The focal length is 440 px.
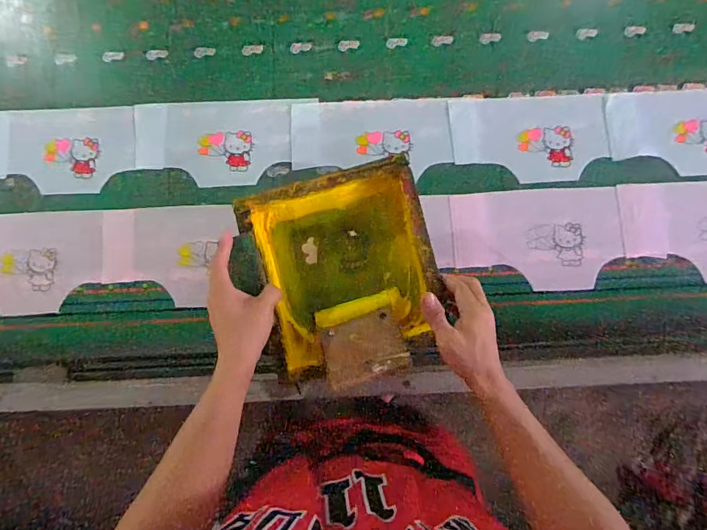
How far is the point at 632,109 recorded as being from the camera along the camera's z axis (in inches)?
26.19

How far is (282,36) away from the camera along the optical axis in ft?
2.303

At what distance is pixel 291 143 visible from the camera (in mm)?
673

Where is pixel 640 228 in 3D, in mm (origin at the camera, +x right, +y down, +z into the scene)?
(428, -54, 651)

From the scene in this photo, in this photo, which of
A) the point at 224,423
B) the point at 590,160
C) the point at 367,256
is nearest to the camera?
the point at 224,423

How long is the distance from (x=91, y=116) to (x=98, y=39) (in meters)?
0.128

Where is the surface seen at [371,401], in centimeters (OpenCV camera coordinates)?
(2.4, 17.6, 56.0)

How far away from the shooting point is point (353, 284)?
600mm

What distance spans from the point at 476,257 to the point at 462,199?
89mm

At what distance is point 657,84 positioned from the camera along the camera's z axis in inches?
26.35

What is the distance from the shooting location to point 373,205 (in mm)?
584

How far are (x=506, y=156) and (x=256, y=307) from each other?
1.430 ft

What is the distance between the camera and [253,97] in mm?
699

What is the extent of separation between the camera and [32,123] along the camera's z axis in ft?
2.245

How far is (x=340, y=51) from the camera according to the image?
2.282ft

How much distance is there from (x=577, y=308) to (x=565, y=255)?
11.7cm

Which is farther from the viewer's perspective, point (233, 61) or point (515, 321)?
point (233, 61)

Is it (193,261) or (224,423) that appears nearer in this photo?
(224,423)

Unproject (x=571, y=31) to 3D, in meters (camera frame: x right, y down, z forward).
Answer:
(0.341, -0.365, 0.681)

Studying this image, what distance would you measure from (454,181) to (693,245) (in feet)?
1.198

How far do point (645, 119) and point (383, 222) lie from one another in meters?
0.445

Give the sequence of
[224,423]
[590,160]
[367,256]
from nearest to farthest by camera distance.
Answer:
[224,423] < [367,256] < [590,160]

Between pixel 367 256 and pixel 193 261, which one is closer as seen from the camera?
pixel 367 256
